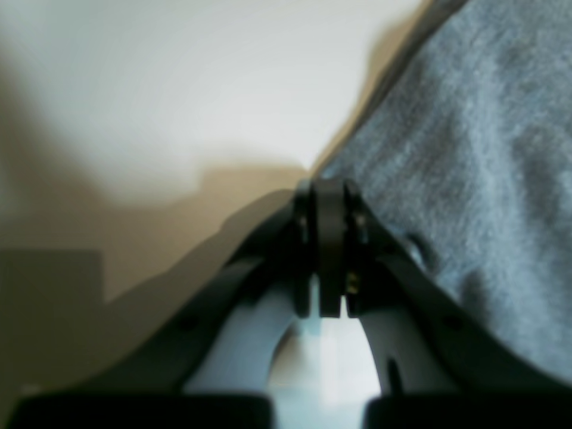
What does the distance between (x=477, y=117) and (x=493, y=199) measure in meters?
0.04

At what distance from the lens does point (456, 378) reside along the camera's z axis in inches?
1.95

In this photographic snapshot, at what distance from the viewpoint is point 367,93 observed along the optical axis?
0.14 metres

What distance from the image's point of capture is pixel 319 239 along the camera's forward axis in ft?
0.32

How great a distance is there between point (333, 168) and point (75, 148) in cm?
9.4

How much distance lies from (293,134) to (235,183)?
3.0 centimetres

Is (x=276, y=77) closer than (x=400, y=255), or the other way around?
(x=400, y=255)

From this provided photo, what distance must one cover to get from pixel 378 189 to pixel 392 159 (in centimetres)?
1.4

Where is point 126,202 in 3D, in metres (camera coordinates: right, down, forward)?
(-0.056, -0.004, 0.122)

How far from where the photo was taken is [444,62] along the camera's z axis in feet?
0.46

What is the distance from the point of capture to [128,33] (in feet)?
0.44

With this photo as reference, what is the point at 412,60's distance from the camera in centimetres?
13.9

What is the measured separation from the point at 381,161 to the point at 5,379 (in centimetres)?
14.8

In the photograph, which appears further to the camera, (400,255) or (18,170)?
(18,170)

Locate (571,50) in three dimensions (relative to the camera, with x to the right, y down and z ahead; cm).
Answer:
(14.5, -8.4, 14.8)

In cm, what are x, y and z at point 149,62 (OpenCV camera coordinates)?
(-5.2, -5.8, 13.1)

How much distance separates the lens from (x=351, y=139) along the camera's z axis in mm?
131

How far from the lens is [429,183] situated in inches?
5.03

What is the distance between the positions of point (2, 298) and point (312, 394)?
108 millimetres

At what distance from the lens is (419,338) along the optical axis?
0.06 meters
